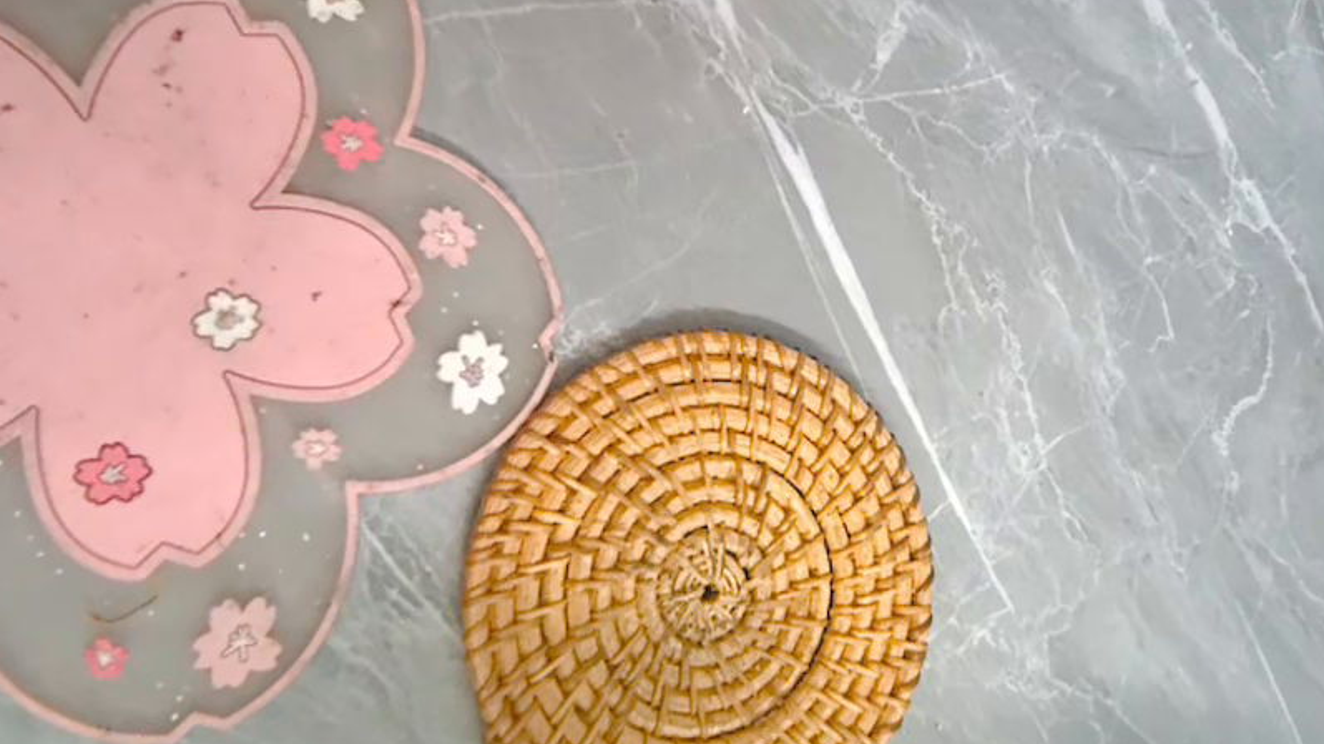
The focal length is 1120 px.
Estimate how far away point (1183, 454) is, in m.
0.313
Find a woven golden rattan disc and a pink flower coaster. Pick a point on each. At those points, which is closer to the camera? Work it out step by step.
Woven golden rattan disc: at (703, 535), depth ≈ 24.6 cm
Pink flower coaster: at (82, 293), depth ≈ 20.0 cm
Comparison: 20.0 < 24.6
Closer: pink flower coaster
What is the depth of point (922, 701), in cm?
27.4
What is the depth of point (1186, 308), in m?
0.316
